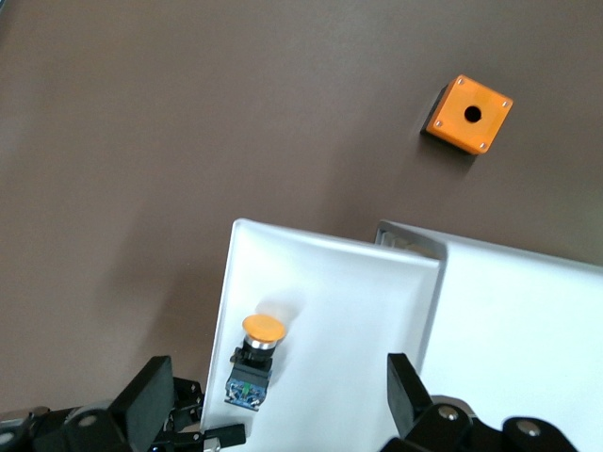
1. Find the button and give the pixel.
(x=255, y=362)
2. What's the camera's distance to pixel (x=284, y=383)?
339 millimeters
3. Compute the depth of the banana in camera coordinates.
not in the image
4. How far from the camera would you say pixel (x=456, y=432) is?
95 millimeters
